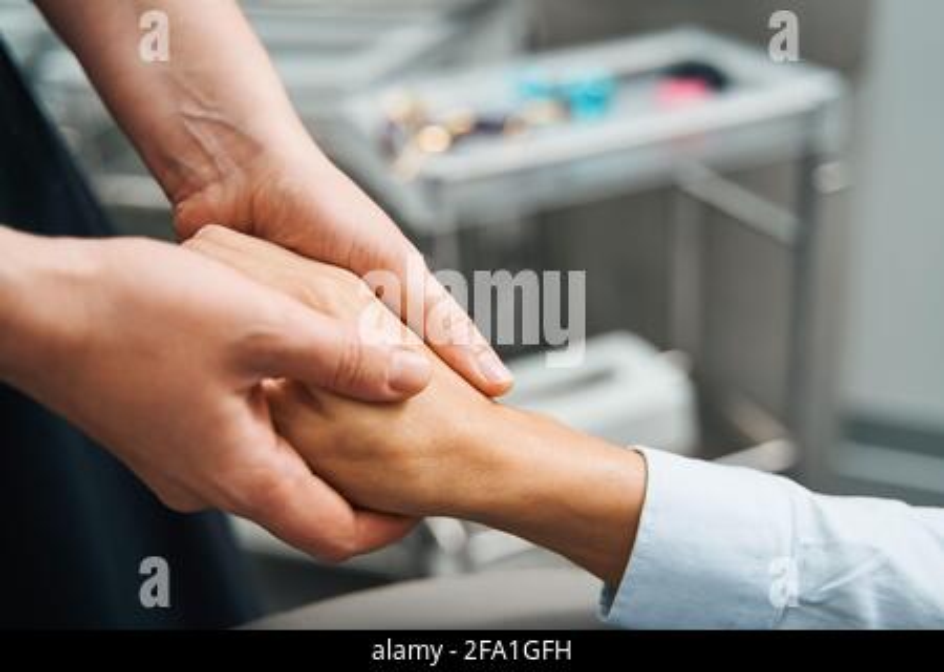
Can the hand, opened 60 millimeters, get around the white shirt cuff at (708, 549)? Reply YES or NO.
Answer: NO
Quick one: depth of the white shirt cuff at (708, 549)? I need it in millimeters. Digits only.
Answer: 842
